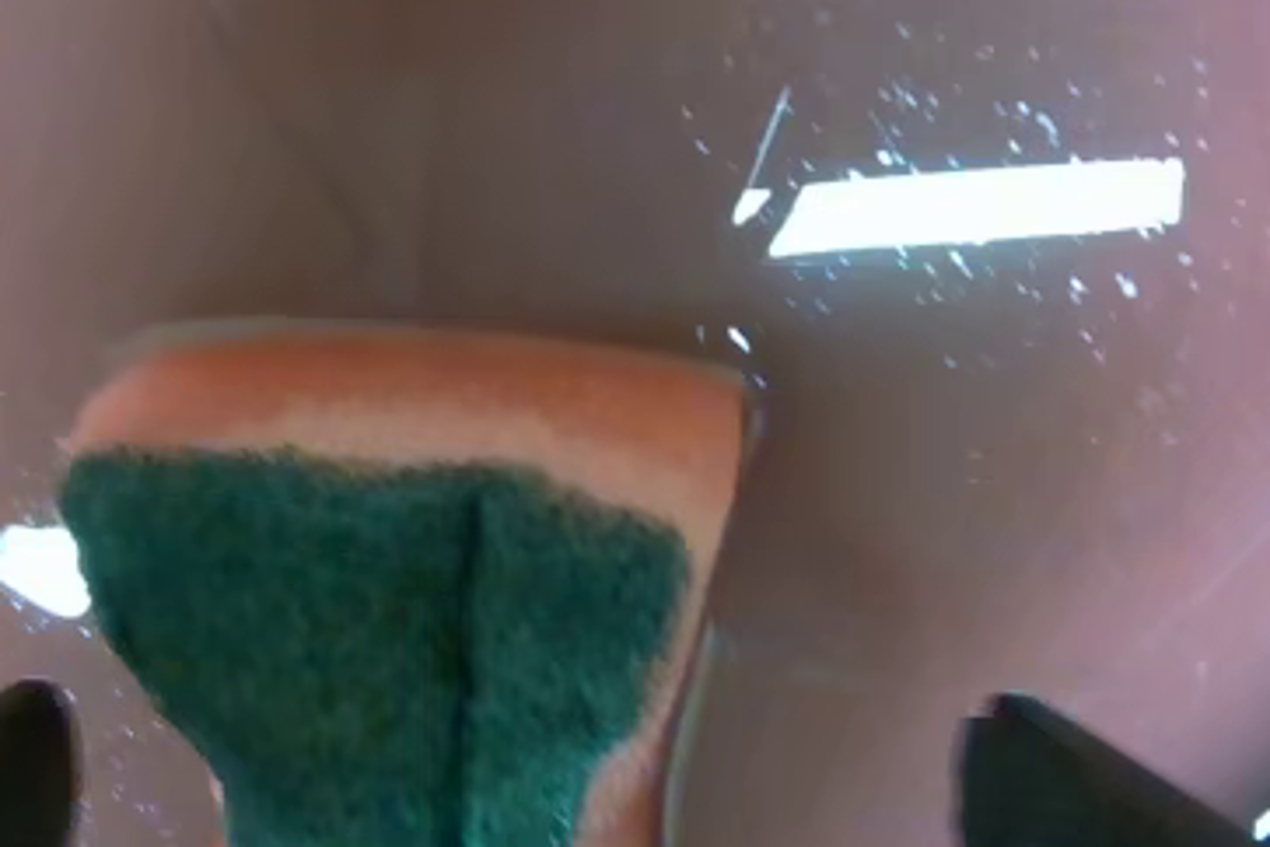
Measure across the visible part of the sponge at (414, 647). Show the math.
Real span ≈ 4.2 cm
Edge pixels: (117, 647), (687, 647)
Span in the image = 687 − 117 = 570 px
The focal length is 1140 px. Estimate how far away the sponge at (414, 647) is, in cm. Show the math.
Depth = focal length × real span / span in the image = 1140 × 4.2 / 570 = 8.4 cm
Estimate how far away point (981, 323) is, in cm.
10.1
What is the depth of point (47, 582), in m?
0.110
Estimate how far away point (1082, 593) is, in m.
0.108
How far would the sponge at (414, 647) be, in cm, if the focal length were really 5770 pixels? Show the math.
Depth = focal length × real span / span in the image = 5770 × 4.2 / 570 = 42.5 cm
